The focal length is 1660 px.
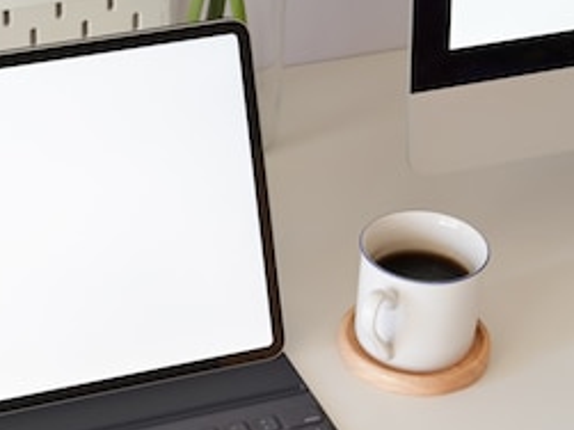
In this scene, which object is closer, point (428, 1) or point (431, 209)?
point (428, 1)

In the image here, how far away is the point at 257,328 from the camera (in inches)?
39.8

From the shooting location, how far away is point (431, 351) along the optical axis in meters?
1.01

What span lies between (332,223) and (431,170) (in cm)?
14

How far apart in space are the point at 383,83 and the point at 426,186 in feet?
0.52

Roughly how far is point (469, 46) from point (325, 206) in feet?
0.66

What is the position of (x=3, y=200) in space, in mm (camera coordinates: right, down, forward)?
(-164, -9, 948)

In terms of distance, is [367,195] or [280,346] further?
[367,195]

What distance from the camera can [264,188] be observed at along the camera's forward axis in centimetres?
101

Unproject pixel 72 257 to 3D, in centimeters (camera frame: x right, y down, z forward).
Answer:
(-13, 2, 96)

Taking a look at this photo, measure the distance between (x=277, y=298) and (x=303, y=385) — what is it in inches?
2.2

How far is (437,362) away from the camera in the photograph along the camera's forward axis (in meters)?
1.01

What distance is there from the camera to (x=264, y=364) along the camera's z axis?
1.02m

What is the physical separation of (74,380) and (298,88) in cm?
44

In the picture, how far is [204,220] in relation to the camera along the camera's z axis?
3.27 ft

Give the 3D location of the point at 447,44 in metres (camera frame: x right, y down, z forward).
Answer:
(0.10, -0.10, 1.02)

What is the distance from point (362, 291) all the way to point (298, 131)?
0.92 feet

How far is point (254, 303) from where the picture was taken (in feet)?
3.31

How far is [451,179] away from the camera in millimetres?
1222

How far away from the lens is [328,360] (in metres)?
1.04
